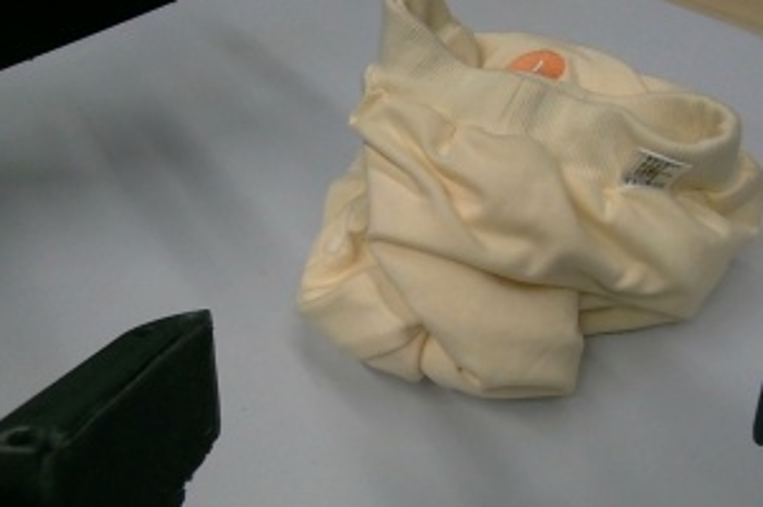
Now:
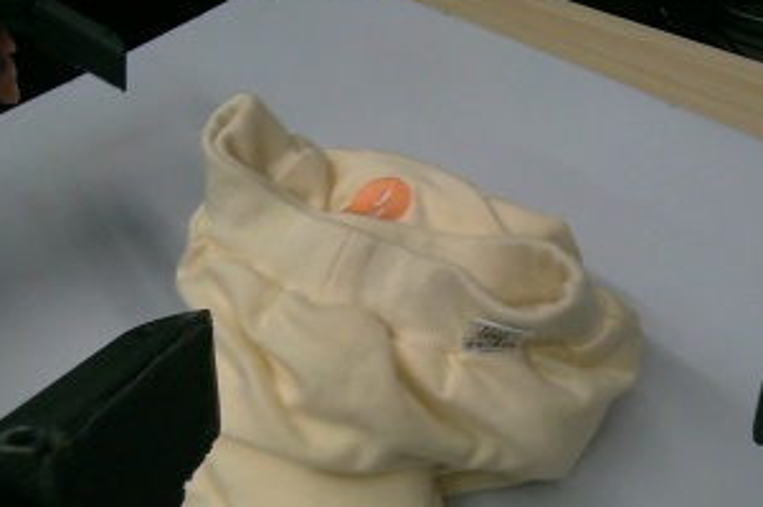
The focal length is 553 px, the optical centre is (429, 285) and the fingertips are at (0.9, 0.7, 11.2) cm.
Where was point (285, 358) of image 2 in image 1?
[467, 177]
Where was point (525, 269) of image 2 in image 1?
[679, 118]
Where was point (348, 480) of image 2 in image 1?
[515, 289]
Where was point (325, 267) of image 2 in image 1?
[500, 107]
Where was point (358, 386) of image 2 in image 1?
[537, 199]
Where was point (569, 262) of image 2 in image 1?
[723, 109]
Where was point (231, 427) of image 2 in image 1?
[416, 234]
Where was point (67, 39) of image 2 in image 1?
out of view
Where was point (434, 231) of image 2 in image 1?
[588, 91]
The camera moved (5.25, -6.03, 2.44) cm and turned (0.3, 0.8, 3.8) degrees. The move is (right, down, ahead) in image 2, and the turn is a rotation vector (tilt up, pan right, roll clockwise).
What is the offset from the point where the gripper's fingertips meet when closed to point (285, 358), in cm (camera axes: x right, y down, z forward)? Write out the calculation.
Same point in image 1: (467, 177)
Lens distortion: small
Without the rotation = (467, 177) rotated by (-0.3, -0.8, -3.8) degrees = (452, 178)
Parallax in y = 178 - 358 = -180 px
Pixels from centre = 178 - 285 = -107 px
Depth = (focal length * move down - pixels from centre * move ahead) / parallax = (553 * (-6.03) - (-107) * 2.44) / (-180) = (-3334.59 - (-261.08)) / (-180) = -3073.51 / (-180) = 17.1 cm
Right of the camera = (x - centre x) * depth / focal length = (285 - 429) * 17.1 / 553 = -4.5 cm
Down from the camera = (y - centre y) * depth / focal length = (358 - 285) * 17.1 / 553 = 2.3 cm
From the fingertips = (right, down, depth) - fingertips = (-4.5, 2.3, 17.1) - (0.9, 0.7, 11.2) = (-5.4, 1.6, 5.9) cm
Would the fingertips close on that exact spot? no
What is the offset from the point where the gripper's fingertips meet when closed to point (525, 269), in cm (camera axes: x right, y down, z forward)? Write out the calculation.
Same point in image 1: (679, 118)
Lens distortion: small
Without the rotation = (679, 118) rotated by (-0.3, -0.8, -3.8) degrees = (658, 106)
Parallax in y = 106 - 269 = -163 px
Pixels from centre = 106 - 285 = -179 px
Depth = (focal length * move down - pixels from centre * move ahead) / parallax = (553 * (-6.03) - (-179) * 2.44) / (-163) = (-3334.59 - (-436.76)) / (-163) = -2897.83 / (-163) = 17.8 cm
Right of the camera = (x - centre x) * depth / focal length = (525 - 429) * 17.8 / 553 = 3.1 cm
Down from the camera = (y - centre y) * depth / focal length = (269 - 285) * 17.8 / 553 = -0.5 cm
From the fingertips = (right, down, depth) - fingertips = (3.1, -0.5, 17.8) - (0.9, 0.7, 11.2) = (2.2, -1.2, 6.6) cm
Would the fingertips close on that exact spot? no
